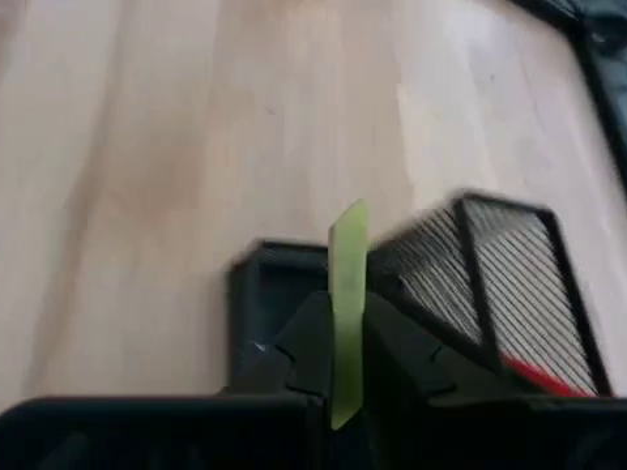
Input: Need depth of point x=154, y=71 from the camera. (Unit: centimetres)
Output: 22.2 centimeters
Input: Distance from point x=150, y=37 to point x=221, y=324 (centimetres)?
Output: 16.1 centimeters
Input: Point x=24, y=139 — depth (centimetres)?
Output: 17.7 centimeters
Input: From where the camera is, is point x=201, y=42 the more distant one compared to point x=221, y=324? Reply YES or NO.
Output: YES
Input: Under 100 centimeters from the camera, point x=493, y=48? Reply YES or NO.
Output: YES
